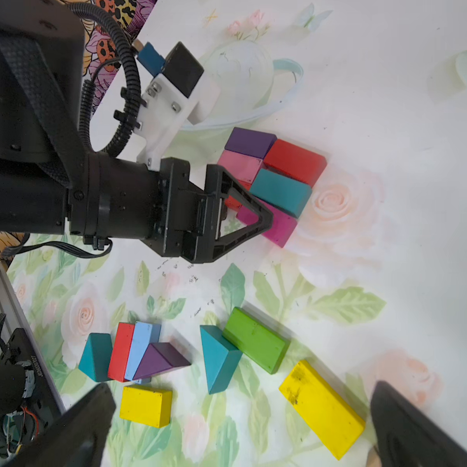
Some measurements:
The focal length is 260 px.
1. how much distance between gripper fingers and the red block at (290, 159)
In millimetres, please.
229 mm.
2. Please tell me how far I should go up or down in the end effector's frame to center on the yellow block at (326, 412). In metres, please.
Down: 0.106 m.
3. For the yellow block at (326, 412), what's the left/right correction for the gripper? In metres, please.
Right: 0.064 m.
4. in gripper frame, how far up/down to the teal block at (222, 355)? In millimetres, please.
Down: 99 mm.
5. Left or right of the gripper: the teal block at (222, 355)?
Left.
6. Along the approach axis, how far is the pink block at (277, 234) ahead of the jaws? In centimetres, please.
18.0 cm.
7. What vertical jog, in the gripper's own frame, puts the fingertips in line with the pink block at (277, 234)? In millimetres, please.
Down: 23 mm.
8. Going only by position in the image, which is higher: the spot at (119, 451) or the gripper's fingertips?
The gripper's fingertips.
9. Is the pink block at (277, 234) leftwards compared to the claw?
No.
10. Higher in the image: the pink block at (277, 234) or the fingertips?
The pink block at (277, 234).
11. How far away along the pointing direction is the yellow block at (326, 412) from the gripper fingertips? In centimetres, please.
6.1 cm.
